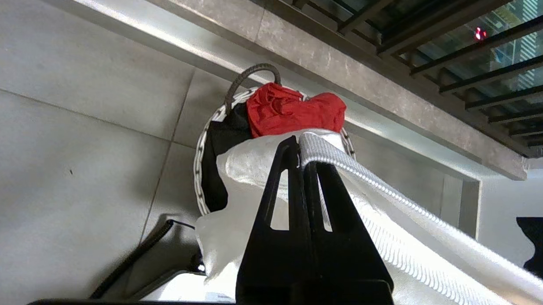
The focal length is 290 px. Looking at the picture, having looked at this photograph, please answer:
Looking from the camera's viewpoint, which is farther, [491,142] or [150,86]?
[491,142]

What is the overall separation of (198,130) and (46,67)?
400 mm

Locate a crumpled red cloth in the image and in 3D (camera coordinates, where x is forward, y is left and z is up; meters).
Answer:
(291, 112), at (0.580, -0.040, 0.082)

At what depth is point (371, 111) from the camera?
0.91m

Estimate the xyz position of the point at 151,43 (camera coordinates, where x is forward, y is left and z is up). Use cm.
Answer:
(80.3, 33.6, 30.5)

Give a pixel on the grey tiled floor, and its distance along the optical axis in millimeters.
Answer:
(79, 127), 739 millimeters

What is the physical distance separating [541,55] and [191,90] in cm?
89.7

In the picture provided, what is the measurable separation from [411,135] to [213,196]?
0.80 metres

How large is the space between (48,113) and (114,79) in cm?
17.8

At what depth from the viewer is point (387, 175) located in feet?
4.00

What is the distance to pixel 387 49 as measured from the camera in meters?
0.73

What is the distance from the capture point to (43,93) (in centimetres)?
70.9

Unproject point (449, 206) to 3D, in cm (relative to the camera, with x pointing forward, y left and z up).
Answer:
(136.5, -86.4, -26.4)

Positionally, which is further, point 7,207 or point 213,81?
point 213,81

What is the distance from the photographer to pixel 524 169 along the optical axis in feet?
3.75

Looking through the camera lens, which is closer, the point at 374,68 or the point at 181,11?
the point at 181,11

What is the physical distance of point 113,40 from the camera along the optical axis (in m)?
0.79

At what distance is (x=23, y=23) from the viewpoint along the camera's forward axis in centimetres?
70.8

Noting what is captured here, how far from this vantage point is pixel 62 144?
0.72 meters
